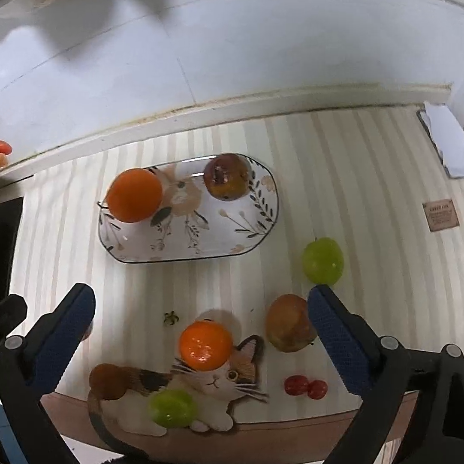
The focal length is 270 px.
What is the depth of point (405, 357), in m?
0.053
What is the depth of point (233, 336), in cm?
31.5
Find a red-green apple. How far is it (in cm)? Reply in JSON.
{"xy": [289, 328], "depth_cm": 25.2}
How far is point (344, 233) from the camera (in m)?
0.329
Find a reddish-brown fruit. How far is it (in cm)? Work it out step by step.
Location: (228, 176)
Endpoints: (203, 177), (250, 177)
Span in the image = 250 - 203 = 47 px
Physical span: about 6.2 cm
Depth = focal length * physical span / span in the image = 270 * 6.2 / 47 = 35.6 cm
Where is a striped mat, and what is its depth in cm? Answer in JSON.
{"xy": [374, 194], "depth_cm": 33.7}
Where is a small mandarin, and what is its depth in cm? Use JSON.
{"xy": [205, 344], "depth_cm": 27.9}
